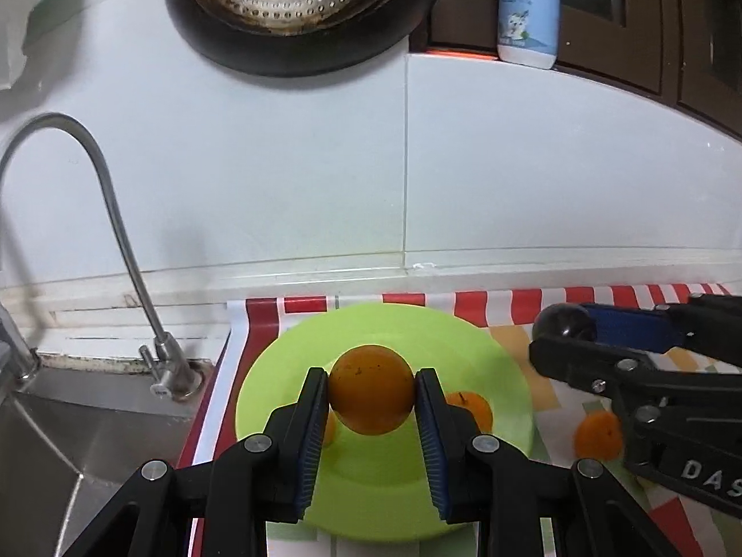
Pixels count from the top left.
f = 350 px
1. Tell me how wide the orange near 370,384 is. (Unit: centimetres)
about 3 cm
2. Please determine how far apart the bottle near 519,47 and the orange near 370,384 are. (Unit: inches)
about 12 in
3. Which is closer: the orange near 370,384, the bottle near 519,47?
the orange
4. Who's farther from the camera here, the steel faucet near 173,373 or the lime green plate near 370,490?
the steel faucet
